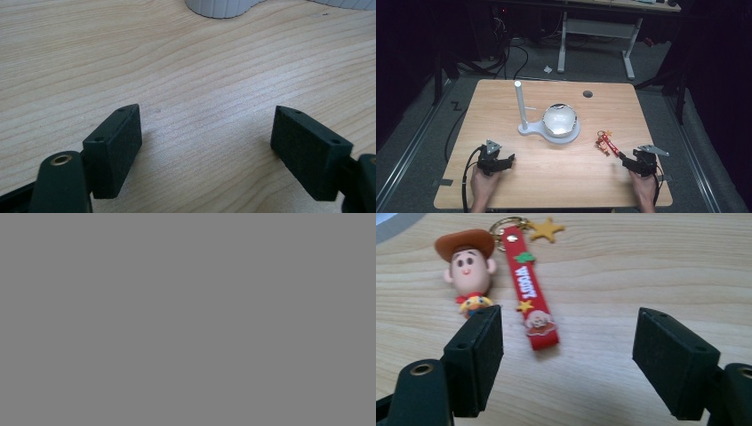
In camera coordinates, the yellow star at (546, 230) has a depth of 0.20 meters.
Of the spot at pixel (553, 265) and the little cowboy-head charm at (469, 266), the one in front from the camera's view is the little cowboy-head charm at (469, 266).
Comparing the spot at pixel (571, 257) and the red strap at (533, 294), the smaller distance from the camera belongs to the red strap at (533, 294).
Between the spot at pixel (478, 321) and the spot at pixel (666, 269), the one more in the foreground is the spot at pixel (478, 321).
